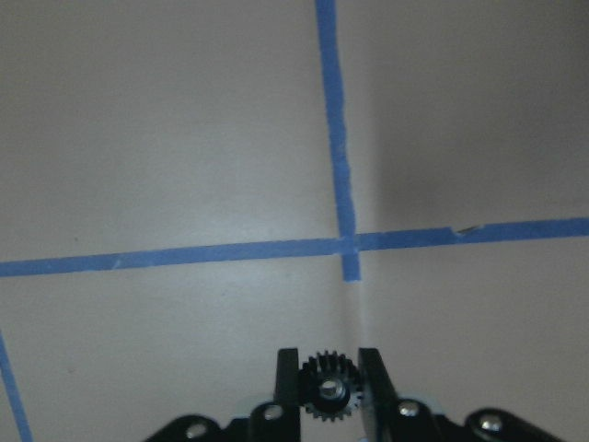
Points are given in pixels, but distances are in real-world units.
Can you estimate how far pixel x=267, y=241 is from pixel x=409, y=143? No need to be exact. -> 0.09 m.
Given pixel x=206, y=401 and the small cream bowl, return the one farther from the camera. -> Not in view.
Find the bearing gear. Give the pixel, then the depth in metres. -> x=329, y=387, 0.14 m
